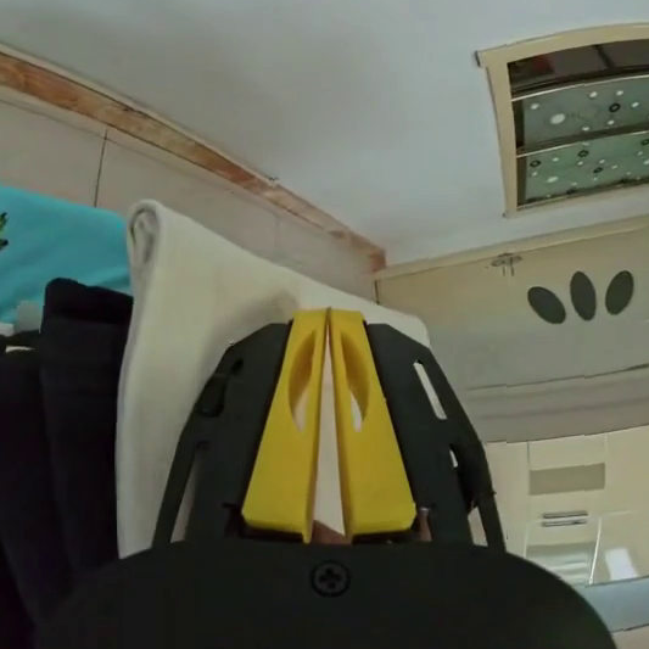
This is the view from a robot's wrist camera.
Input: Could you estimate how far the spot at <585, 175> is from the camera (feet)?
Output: 5.4
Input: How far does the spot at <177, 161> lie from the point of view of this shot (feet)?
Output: 4.4
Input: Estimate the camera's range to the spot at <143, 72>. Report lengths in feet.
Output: 3.0
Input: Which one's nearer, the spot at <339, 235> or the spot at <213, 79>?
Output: spot at <213, 79>
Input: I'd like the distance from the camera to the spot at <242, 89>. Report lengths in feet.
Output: 3.5
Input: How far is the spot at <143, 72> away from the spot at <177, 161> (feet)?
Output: 1.5
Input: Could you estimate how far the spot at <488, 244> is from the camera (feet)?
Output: 7.5
